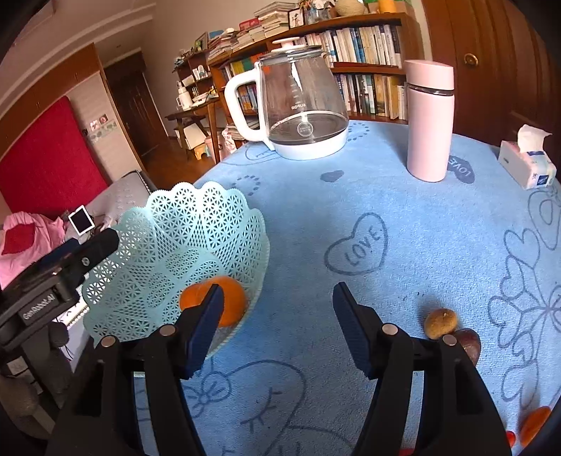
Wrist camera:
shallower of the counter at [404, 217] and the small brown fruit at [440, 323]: The small brown fruit.
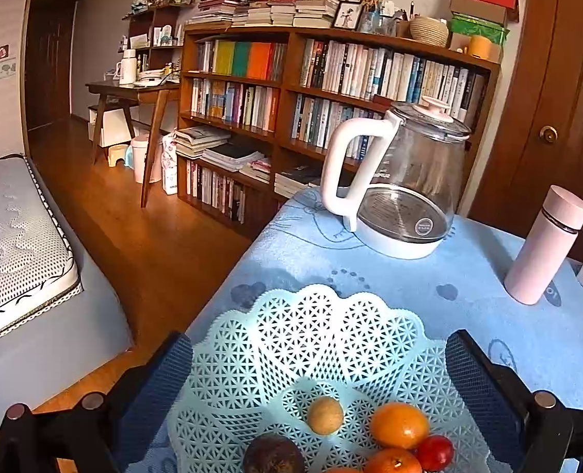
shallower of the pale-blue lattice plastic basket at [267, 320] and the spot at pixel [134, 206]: The pale-blue lattice plastic basket at [267, 320].
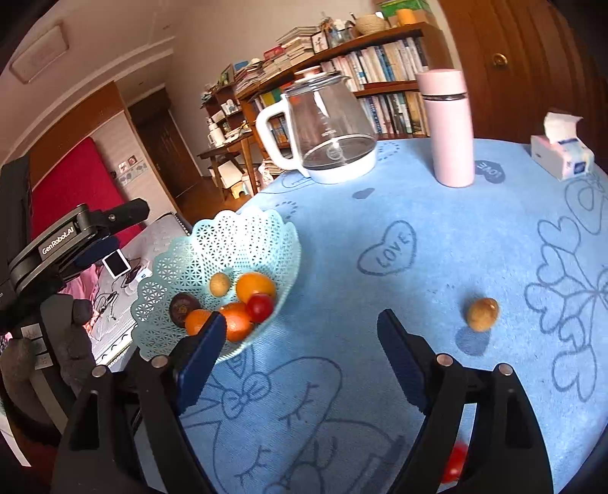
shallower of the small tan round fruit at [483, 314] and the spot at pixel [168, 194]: The small tan round fruit at [483, 314].
